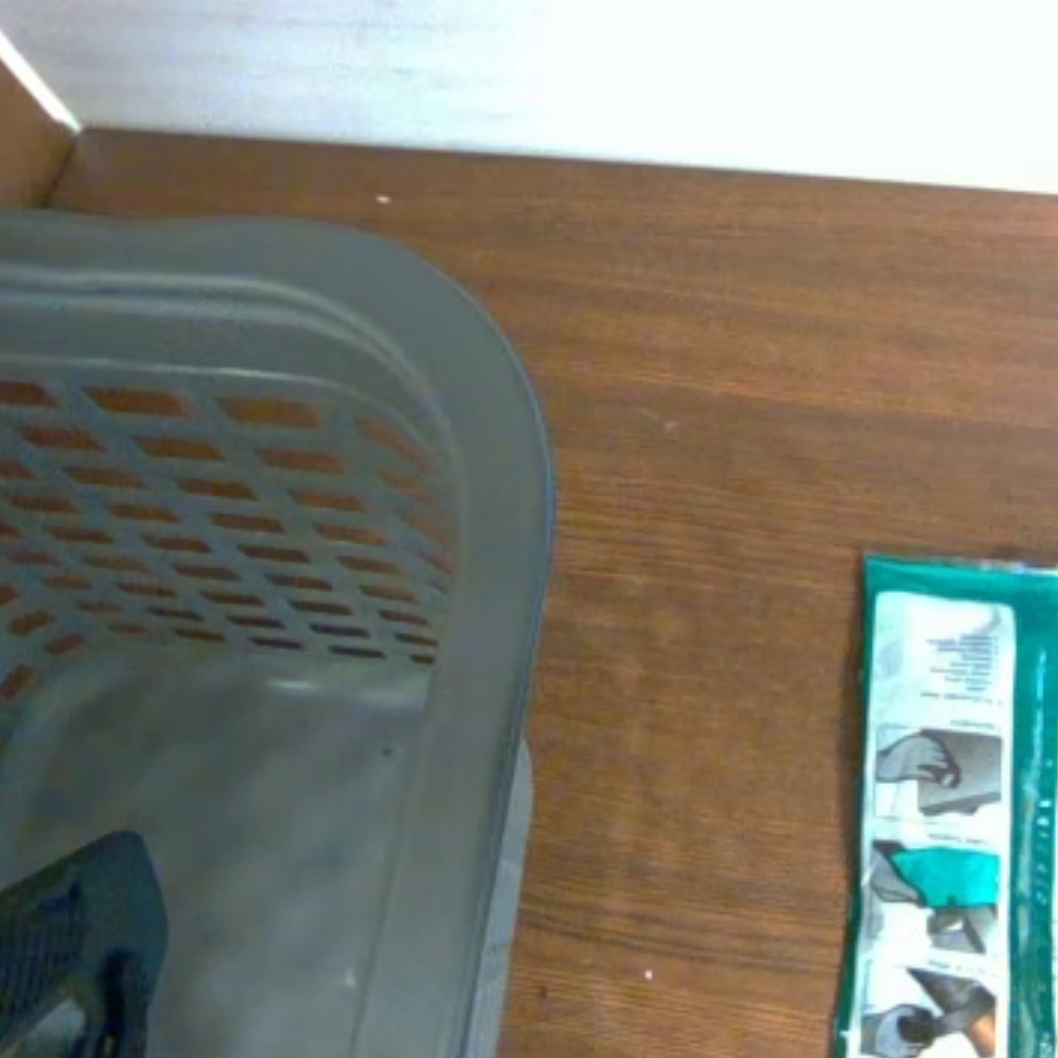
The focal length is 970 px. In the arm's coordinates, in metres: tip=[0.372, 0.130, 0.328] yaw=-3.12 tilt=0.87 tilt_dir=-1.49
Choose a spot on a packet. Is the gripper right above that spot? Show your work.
Packet: pixel (1023, 659)
Going straight down, the gripper lands at: (697, 942)
Gap right in the picture: about 0.145 m
Gap up in the picture: about 0.115 m
Picture right, in the arm's axes = (cos(yaw), sin(yaw)) = (cos(-3.12), sin(-3.12)) = (-1.000, -0.022)
Picture up, in the arm's axes = (-sin(yaw), cos(yaw)) = (0.022, -1.000)
Move = gap right * picture right + gap up * picture up = 0.145 * (-1.000, -0.022) + 0.115 * (0.022, -1.000) = (-0.142, -0.118) m
New position = tip + move = (0.372, 0.130) + (-0.142, -0.118) = (0.230, 0.012) m
Distance to move = sqrt((-0.142)^2 + (-0.118)^2) = 0.185 m
Lined up (within 0.02 m)? 0.185 >= 0.02, so no
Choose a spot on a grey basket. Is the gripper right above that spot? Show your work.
Grey basket: pixel (121, 464)
Going straight down, the gripper lands at: (697, 942)
Gap right in the picture: about -0.157 m
Gap up in the picture: about 0.119 m
Picture right, in the arm's axes = (cos(yaw), sin(yaw)) = (cos(-3.12), sin(-3.12)) = (-1.000, -0.022)
Picture up, in the arm's axes = (-sin(yaw), cos(yaw)) = (0.022, -1.000)
Move = gap right * picture right + gap up * picture up = -0.157 * (-1.000, -0.022) + 0.119 * (0.022, -1.000) = (0.160, -0.116) m
New position = tip + move = (0.372, 0.130) + (0.160, -0.116) = (0.532, 0.014) m
Distance to move = sqrt(0.160^2 + (-0.116)^2) = 0.198 m
Lined up (within 0.02 m)? 0.198 >= 0.02, so no
